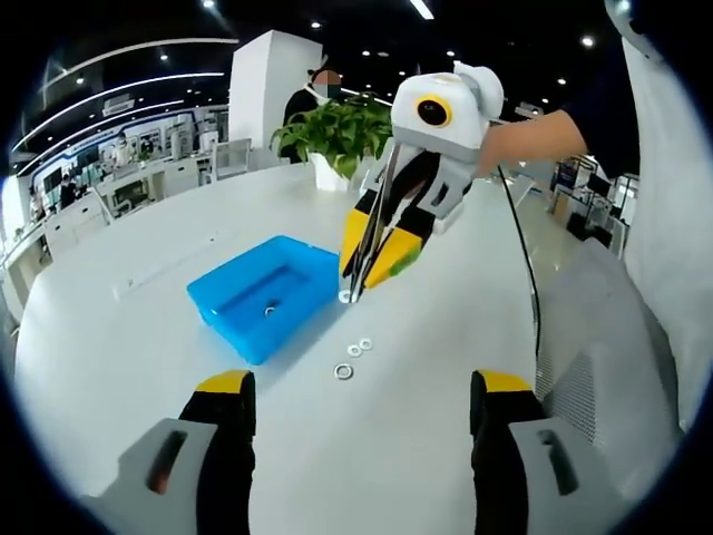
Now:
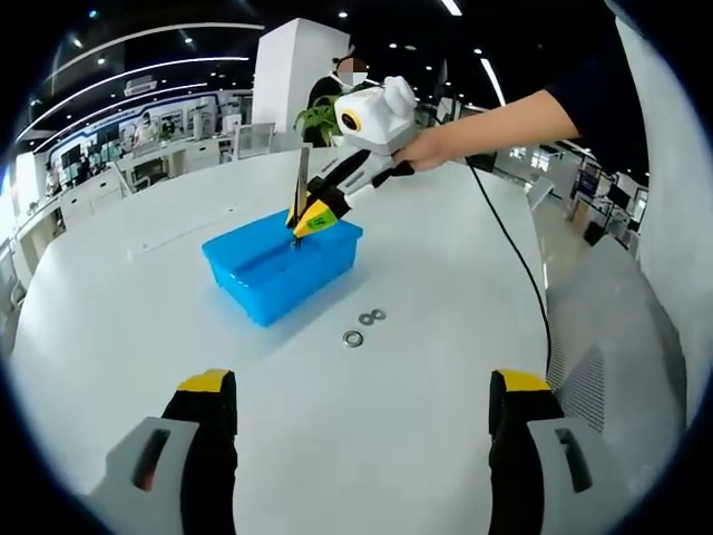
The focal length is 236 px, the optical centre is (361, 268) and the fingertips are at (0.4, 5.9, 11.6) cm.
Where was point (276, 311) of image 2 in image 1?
[267, 349]
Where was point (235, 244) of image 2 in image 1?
[220, 282]
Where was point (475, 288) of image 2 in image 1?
[462, 304]
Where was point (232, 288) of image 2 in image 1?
[221, 327]
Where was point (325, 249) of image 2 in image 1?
[308, 280]
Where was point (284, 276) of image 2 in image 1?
[272, 314]
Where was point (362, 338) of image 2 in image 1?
[353, 370]
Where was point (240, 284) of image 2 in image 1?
[228, 324]
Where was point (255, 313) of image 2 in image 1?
[247, 353]
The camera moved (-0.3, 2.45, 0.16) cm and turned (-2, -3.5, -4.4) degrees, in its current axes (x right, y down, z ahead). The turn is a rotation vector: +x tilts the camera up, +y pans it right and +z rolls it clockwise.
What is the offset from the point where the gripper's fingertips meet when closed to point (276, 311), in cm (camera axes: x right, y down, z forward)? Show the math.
In image 1: (267, 349)
Lens distortion: too large to triangulate
Depth ~ 21.8 cm
Right of the camera ~ -8.3 cm
Down from the camera ~ 4.2 cm
From the fingertips = (right, down, depth) - fingertips = (-8.3, 4.2, 21.8) - (0.4, 5.9, 11.6) = (-8.7, -1.7, 10.2) cm
Would the fingertips close on that exact spot? no
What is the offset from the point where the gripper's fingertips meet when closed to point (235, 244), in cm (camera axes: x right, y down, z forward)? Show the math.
In image 1: (220, 282)
Lens distortion: too large to triangulate
Depth ~ 26.6 cm
Right of the camera ~ -15.9 cm
Down from the camera ~ -3.1 cm
From the fingertips = (right, down, depth) - fingertips = (-15.9, -3.1, 26.6) - (0.4, 5.9, 11.6) = (-16.3, -9.0, 15.0) cm
Would the fingertips close on that exact spot? no
